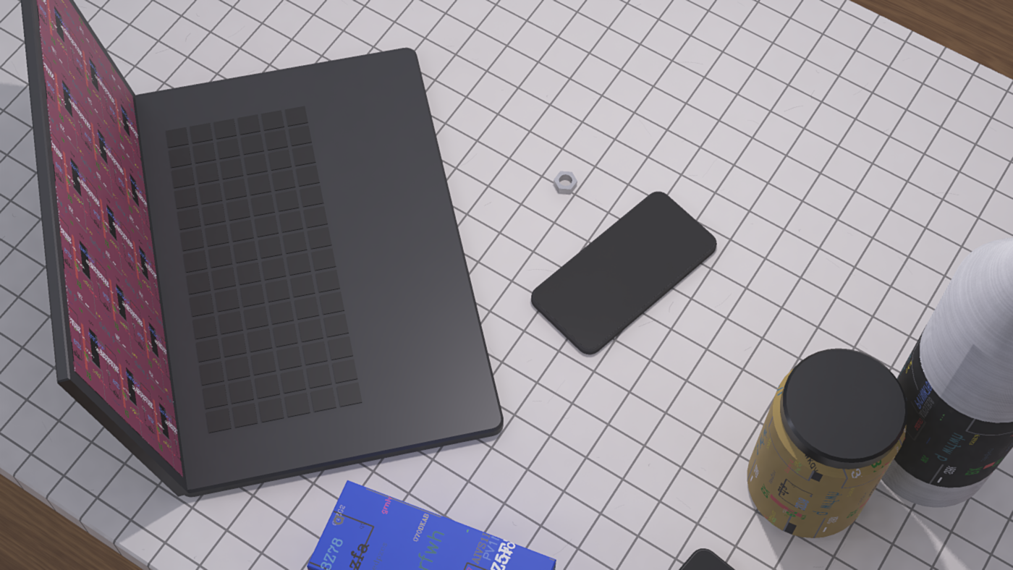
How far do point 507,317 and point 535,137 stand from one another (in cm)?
16.3

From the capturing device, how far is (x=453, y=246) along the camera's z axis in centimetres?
118.6

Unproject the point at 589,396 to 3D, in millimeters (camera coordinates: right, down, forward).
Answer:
(61, 81, 1142)

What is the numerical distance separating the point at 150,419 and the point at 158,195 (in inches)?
8.95

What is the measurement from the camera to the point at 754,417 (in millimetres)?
1134

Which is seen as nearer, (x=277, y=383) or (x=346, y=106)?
(x=277, y=383)

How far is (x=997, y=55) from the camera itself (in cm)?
212.8

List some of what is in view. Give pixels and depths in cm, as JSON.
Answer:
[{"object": "nut", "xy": [567, 177], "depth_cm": 122.4}, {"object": "phone", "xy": [623, 272], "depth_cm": 118.0}]

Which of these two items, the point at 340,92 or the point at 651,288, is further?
the point at 340,92

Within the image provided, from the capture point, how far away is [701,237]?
1.20 metres

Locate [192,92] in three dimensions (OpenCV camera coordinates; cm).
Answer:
(-25.2, -15.4, 125.0)

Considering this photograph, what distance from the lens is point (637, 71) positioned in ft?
4.19

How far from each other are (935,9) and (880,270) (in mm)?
1085

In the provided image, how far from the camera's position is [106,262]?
40.95 inches

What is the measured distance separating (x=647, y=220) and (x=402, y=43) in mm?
261

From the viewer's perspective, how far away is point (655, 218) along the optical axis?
1203mm

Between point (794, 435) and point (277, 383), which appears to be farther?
point (277, 383)

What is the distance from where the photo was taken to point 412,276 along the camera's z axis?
1.17 meters
